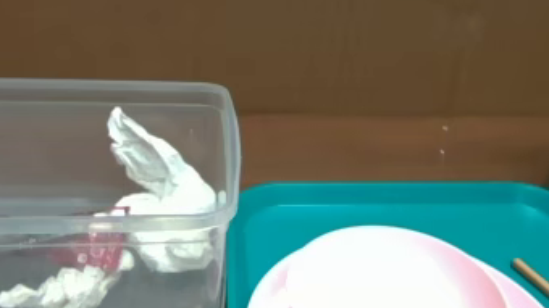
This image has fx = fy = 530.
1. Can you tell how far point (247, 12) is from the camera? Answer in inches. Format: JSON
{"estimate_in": 22.8}
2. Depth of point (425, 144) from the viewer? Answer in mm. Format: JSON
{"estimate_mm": 579}
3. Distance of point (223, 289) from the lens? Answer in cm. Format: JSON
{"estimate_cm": 31.4}
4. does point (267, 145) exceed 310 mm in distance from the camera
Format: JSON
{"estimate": true}
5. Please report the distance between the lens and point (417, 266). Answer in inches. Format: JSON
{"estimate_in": 12.4}
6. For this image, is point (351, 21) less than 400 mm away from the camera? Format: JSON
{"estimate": false}
